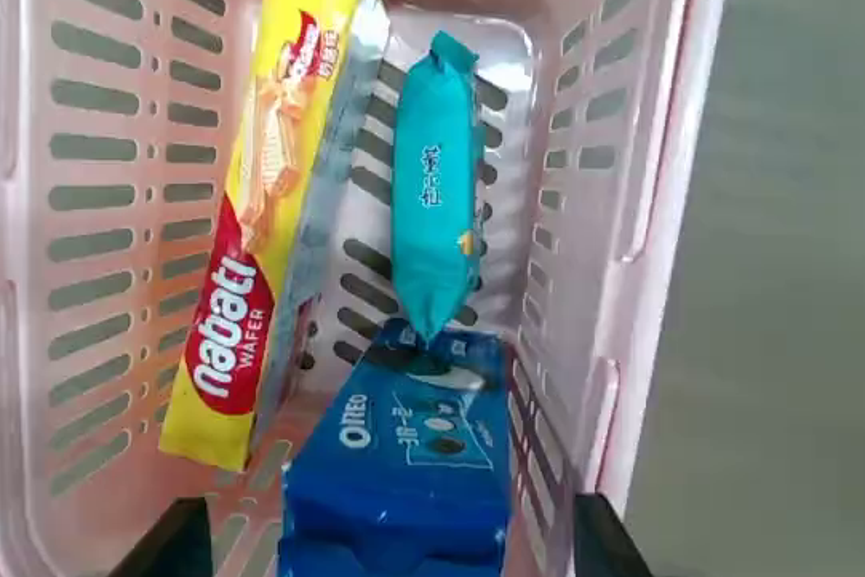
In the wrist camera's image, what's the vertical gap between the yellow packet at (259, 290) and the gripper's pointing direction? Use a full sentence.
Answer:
Relative to where the jaws point in the wrist view, the yellow packet at (259, 290) is 43 mm up.
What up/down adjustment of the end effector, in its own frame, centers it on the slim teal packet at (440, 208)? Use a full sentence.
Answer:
Looking through the wrist camera, the vertical separation between the gripper's forward line and the slim teal packet at (440, 208) is 73 mm up.
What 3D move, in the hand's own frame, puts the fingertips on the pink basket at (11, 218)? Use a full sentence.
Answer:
Using the gripper's own axes, the move from the fingertips to the pink basket at (11, 218) is 115 mm left, 70 mm up and 34 mm forward.
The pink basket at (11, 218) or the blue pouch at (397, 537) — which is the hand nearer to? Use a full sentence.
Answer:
Weighing the pink basket at (11, 218) against the blue pouch at (397, 537), the one closer to the hand is the blue pouch.
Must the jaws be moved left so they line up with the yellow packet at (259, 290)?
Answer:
Yes.
